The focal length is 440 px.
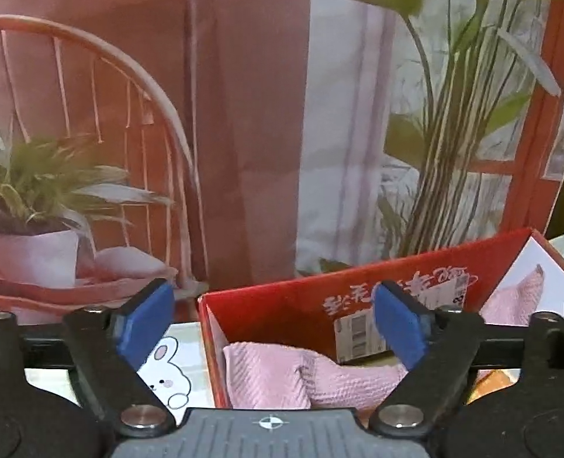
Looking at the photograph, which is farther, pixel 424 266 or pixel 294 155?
pixel 294 155

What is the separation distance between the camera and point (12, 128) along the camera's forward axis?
1.206 ft

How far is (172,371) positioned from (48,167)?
0.24m

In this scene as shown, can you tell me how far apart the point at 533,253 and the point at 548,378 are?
0.34 meters

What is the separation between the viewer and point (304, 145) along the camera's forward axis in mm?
435

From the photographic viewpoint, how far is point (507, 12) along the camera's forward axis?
0.36 meters

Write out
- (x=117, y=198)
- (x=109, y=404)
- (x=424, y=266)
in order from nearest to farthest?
(x=109, y=404) < (x=424, y=266) < (x=117, y=198)

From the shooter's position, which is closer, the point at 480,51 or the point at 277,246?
the point at 480,51

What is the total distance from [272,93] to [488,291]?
0.922 feet

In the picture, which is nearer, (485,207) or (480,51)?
(480,51)

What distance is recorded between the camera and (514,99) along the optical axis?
1.414ft

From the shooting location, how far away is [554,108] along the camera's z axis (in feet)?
1.47

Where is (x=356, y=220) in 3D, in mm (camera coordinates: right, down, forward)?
(87, -9, 508)

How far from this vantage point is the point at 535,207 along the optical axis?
1.780ft

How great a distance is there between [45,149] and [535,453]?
45.0cm

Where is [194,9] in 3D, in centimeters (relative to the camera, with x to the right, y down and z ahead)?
(-7.4, -18.5, 33.1)

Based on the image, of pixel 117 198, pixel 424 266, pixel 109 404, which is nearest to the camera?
pixel 109 404

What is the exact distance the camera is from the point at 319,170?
458mm

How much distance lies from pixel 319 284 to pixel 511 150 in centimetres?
32.8

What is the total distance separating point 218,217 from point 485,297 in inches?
11.54

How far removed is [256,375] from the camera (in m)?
0.28

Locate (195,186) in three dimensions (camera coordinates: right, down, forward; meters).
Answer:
(-0.090, -0.044, 0.446)

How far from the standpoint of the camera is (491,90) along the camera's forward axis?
42.0cm
